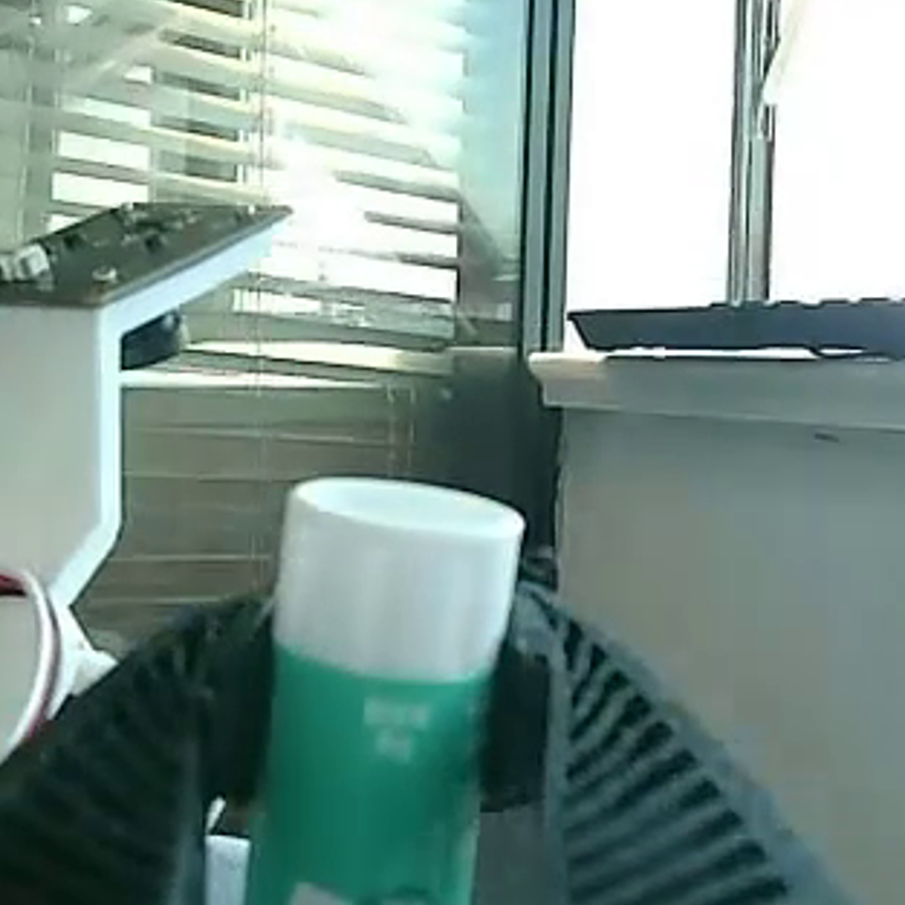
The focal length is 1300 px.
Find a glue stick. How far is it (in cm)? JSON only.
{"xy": [368, 811], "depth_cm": 11.4}
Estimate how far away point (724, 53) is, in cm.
86.2
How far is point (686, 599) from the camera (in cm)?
73.5
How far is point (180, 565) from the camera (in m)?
0.698
